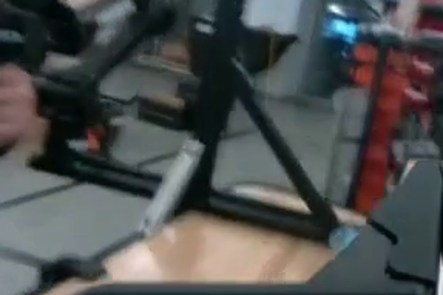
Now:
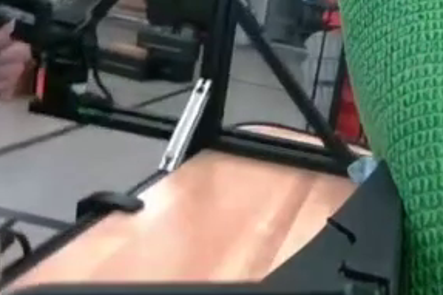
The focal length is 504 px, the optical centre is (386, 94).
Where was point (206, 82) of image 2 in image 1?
[194, 145]
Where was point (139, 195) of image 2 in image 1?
[104, 261]
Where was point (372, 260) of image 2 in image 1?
on the gripper
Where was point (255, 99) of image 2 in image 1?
hidden
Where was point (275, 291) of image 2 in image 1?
on the gripper
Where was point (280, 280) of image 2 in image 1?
on the gripper
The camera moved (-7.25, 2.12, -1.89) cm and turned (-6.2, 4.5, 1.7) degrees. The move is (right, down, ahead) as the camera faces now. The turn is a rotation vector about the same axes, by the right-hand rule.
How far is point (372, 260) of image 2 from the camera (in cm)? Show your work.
Same point in image 1: it moves with the camera, so can't triangulate
Depth ≈ 6.4 cm
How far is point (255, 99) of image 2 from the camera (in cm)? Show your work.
Same point in image 1: hidden, so can't triangulate
Depth ≈ 350.3 cm
